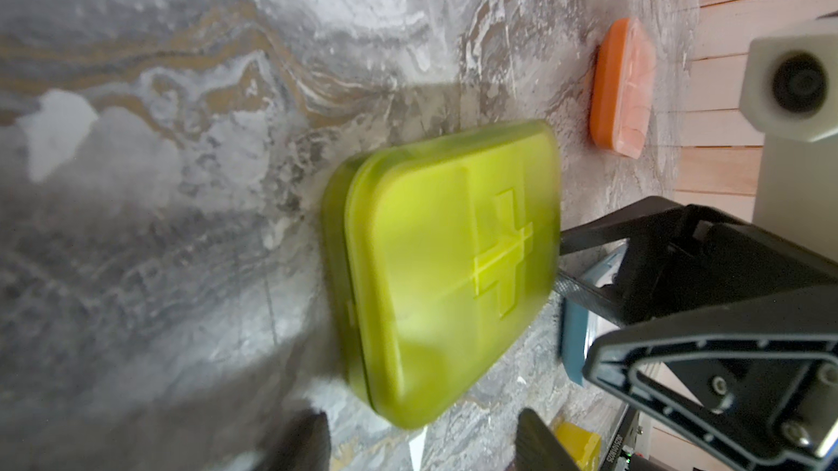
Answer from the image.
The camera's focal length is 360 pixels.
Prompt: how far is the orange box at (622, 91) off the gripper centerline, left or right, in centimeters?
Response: Best guess: 11 cm right.

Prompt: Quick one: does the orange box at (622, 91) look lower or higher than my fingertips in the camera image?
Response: In the camera image, the orange box at (622, 91) appears higher than the fingertips.

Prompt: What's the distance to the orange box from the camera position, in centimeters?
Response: I'd estimate 20 cm.

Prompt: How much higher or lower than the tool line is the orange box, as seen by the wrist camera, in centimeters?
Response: Go 6 cm up.

